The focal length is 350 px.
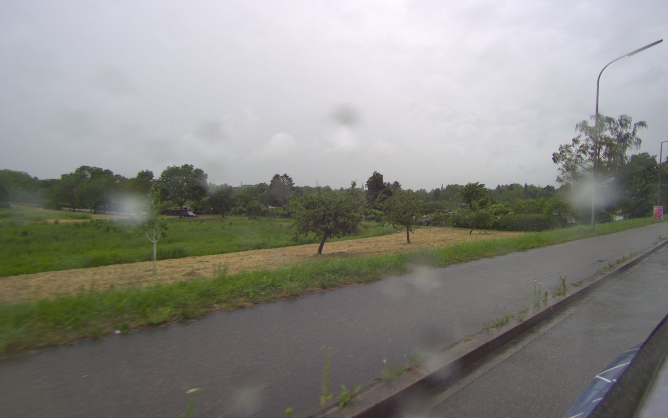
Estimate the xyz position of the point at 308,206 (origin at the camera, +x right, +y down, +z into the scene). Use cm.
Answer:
(-135, 10, 2256)

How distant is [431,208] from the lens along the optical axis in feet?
199

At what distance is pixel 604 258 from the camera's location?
29.9 feet

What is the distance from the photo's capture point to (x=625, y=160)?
148ft

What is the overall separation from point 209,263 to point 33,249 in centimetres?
1804

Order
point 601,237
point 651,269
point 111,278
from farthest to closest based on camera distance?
point 111,278, point 601,237, point 651,269

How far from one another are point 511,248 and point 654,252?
615 centimetres

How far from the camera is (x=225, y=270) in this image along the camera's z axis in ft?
55.7

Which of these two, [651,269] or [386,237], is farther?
[386,237]

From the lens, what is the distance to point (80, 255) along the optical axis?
25379 mm

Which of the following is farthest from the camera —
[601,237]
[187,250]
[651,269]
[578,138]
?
[578,138]

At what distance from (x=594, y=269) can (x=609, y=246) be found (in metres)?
5.96

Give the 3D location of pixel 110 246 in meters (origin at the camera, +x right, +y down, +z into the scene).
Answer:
(-18.23, 3.32, 28.72)

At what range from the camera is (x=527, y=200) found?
1906 inches

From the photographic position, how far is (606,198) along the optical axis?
4587cm

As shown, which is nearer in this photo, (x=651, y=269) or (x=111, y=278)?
(x=651, y=269)

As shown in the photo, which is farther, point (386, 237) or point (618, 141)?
point (618, 141)

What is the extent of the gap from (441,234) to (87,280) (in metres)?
31.9

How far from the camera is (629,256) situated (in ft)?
31.5

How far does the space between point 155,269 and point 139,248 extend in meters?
11.2

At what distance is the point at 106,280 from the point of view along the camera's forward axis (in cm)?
1523

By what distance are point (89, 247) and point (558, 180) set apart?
5794 cm

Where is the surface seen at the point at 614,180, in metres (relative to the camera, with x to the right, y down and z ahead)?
(38.00, -3.06, 45.97)
